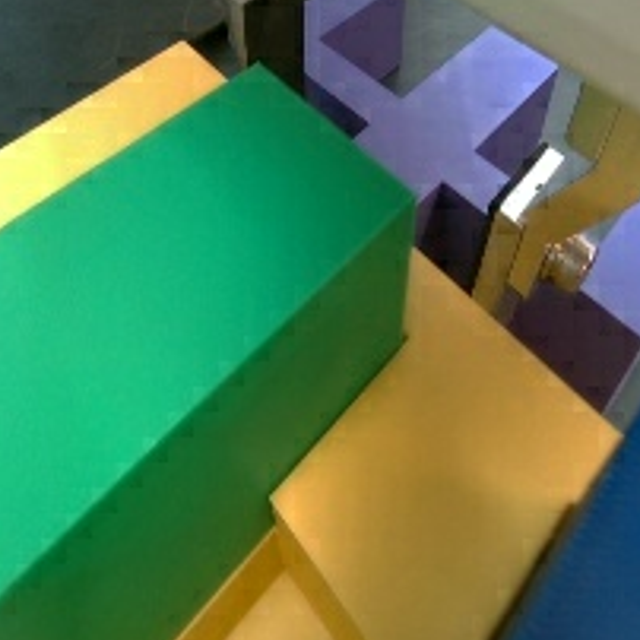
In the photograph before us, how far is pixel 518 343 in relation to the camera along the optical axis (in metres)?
0.089

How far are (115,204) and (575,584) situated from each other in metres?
0.065

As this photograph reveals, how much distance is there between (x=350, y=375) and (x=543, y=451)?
0.107 ft

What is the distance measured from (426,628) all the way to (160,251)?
52 millimetres

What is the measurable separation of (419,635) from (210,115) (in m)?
0.066

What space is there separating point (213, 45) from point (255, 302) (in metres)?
0.212

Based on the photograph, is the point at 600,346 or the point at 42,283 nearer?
the point at 42,283

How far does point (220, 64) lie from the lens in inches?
9.26

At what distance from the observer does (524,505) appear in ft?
0.246

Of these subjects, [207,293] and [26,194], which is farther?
[26,194]

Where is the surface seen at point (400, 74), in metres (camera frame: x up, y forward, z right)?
(0.085, 0.226, 0.037)

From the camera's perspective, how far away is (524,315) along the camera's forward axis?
144 mm

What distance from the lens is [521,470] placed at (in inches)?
3.05

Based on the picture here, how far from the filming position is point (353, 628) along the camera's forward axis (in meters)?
0.072

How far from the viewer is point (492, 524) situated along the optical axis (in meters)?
0.074

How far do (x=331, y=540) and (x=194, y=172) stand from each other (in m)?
0.045

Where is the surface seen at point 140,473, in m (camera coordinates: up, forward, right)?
(-0.012, 0.053, -0.019)

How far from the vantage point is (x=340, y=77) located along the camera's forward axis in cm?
17.4

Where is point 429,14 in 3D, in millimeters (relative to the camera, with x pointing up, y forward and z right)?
(117, 250, 56)

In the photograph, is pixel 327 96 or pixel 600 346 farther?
pixel 327 96

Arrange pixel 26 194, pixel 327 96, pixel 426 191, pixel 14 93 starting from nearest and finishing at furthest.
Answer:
pixel 26 194 < pixel 426 191 < pixel 327 96 < pixel 14 93

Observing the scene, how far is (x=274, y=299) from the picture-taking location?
0.061 meters

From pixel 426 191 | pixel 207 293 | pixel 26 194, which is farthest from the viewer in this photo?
pixel 426 191
